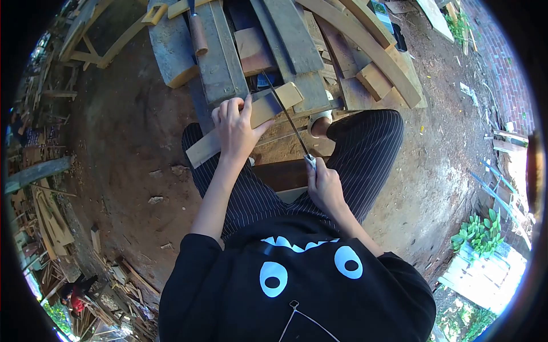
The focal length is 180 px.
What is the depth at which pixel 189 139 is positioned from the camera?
0.46 metres

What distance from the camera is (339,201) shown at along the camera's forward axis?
328mm

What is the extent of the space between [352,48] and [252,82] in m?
0.28

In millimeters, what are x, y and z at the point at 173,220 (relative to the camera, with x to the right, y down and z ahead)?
(-782, 362, 1206)

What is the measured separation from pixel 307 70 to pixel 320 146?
729 millimetres

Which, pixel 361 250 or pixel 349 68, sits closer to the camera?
pixel 361 250

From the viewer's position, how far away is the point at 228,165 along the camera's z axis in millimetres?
325

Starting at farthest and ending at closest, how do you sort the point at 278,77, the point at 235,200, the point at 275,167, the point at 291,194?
the point at 275,167, the point at 291,194, the point at 235,200, the point at 278,77

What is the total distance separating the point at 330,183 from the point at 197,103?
1.209 feet

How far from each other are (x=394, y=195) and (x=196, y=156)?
4.344 feet

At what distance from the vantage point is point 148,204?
3.720ft

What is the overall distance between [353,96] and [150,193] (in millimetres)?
1408

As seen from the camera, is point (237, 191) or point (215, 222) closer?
point (215, 222)

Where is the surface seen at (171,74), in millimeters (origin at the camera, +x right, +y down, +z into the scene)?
(-251, -253, 331)

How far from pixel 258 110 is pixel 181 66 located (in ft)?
0.78

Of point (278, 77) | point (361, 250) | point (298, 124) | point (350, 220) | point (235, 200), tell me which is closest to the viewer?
point (361, 250)

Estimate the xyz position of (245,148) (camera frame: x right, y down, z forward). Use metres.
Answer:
(-0.050, -0.050, 0.327)

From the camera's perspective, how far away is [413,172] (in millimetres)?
1046

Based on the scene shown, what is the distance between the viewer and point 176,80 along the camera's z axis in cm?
34.8

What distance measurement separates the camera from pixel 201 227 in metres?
0.33

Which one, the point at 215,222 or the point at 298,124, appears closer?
the point at 215,222

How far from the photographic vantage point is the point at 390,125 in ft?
1.17

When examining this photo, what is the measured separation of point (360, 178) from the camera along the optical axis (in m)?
0.39
